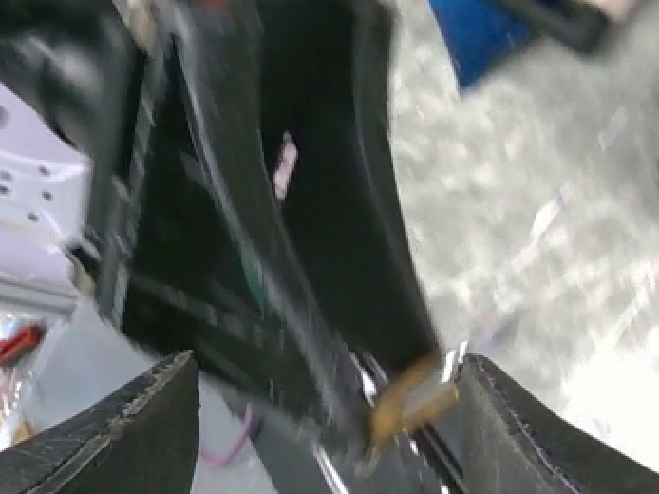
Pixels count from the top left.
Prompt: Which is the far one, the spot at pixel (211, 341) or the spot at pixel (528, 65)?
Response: the spot at pixel (528, 65)

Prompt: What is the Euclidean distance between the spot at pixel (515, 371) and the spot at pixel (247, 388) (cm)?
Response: approx. 24.7cm

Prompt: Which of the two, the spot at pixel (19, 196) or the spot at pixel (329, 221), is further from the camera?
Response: the spot at pixel (19, 196)

